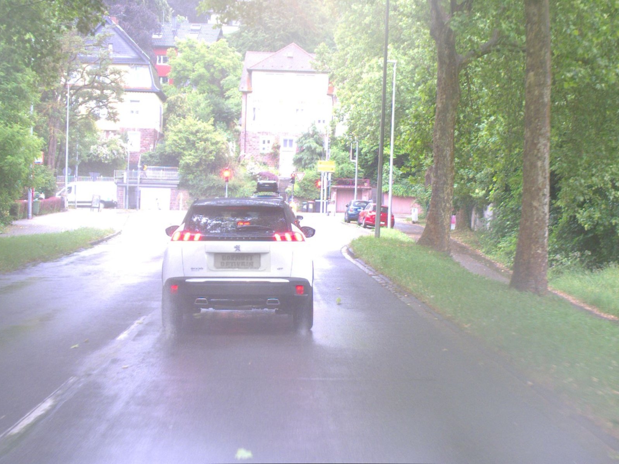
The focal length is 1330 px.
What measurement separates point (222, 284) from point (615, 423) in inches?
247

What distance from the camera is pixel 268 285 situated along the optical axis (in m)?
14.5

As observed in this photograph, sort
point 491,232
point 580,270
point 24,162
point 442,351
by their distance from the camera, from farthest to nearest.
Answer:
point 491,232, point 24,162, point 580,270, point 442,351

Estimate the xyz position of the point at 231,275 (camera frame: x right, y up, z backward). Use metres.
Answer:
(-0.85, -0.48, -14.51)

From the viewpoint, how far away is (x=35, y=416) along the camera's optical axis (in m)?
9.24

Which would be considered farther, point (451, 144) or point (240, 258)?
point (451, 144)

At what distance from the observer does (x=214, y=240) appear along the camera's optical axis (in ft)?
47.7

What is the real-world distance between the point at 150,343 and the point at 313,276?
191cm

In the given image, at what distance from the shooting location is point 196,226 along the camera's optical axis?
14.5m

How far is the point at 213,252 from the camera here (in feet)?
47.5

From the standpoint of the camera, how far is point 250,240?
1451cm

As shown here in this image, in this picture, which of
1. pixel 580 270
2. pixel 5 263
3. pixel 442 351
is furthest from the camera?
pixel 580 270

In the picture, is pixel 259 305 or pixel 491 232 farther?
pixel 491 232

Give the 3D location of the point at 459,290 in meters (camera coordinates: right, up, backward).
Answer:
(2.33, -0.91, -20.63)

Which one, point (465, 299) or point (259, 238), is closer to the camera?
point (259, 238)

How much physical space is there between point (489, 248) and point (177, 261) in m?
49.9

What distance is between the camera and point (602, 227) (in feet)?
152

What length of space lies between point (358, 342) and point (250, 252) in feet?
5.02

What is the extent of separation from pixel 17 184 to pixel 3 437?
4625 centimetres

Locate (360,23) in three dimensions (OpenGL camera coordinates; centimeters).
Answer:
(290, 1178, -7543)

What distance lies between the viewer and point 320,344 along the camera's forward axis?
14.5 m

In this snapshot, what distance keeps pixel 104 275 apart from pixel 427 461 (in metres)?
7.16

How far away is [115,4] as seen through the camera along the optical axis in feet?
100
